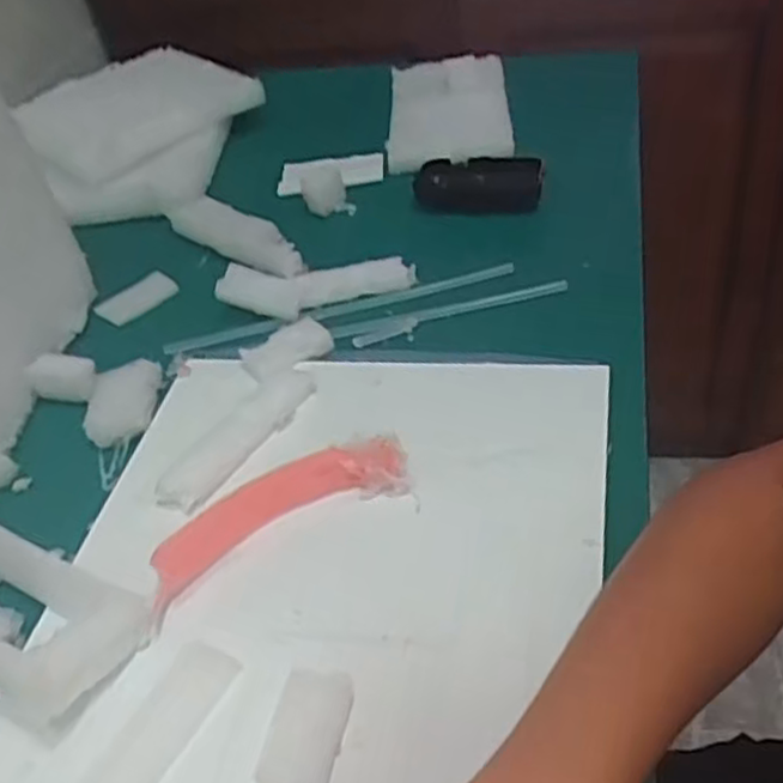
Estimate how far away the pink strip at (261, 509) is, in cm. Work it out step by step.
Edges: (157, 578), (401, 447)
Physical size ≈ 15.5 cm
Size in pixels = √((401 - 157)² + (578 - 447)²) = 277 px
Focal length ≈ 840 px
Distance = focal length × physical size / size in pixels = 840 × 15.5 / 277 = 47.0 cm
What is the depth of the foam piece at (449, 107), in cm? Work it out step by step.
Edges: (385, 146), (512, 125)
Physical size ≈ 12.5 cm
Size in pixels = √((512 - 385)² + (146 - 125)²) = 129 px
Distance = focal length × physical size / size in pixels = 840 × 12.5 / 129 = 81.4 cm
